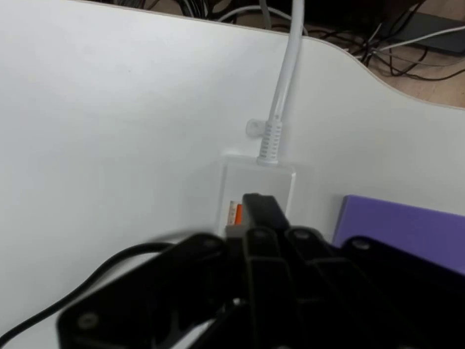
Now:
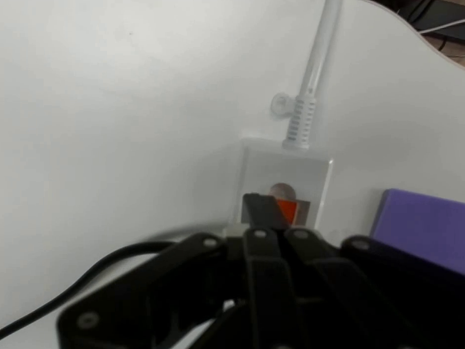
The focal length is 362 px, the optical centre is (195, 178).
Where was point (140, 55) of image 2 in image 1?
[136, 88]
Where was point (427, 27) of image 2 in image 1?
[408, 39]
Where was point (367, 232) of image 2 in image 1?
[331, 233]
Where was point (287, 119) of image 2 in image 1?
[260, 139]
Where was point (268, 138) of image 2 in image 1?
[245, 155]
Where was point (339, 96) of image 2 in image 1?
[303, 119]
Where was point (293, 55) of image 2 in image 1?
[263, 87]
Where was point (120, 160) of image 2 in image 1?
[121, 175]
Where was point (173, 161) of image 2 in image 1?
[166, 176]
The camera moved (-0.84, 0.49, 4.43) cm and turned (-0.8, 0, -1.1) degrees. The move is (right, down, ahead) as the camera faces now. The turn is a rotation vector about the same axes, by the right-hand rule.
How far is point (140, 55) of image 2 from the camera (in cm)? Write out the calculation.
Match in image 1: (136, 88)
Lens distortion: small
Without the rotation = (136, 88) rotated by (0.8, 0, 1.1) degrees = (138, 81)
Disparity in y = 81 − 55 = 26 px
Pixels from centre = 81 − 178 = -97 px
Depth = (focal length × move down − pixels from centre × move ahead) / disparity = (362 × 0.49 − (-97) × 4.43) / 26 = (177.38 − (-429.71)) / 26 = 607.09 / 26 = 23.3 cm
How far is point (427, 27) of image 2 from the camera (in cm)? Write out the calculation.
Match in image 1: (408, 39)
Lens distortion: small
Without the rotation = (408, 39) rotated by (0.8, 0, 1.1) degrees = (412, 37)
Disparity in x = 412 − 427 = -15 px
Pixels from centre = 412 − 195 = 217 px
Depth = (focal length × move right − pixels from centre × move ahead) / disparity = (362 × (-0.84) − 217 × 4.43) / (-15) = (-304.08 − 961.31) / (-15) = -1265.39 / (-15) = 84.4 cm
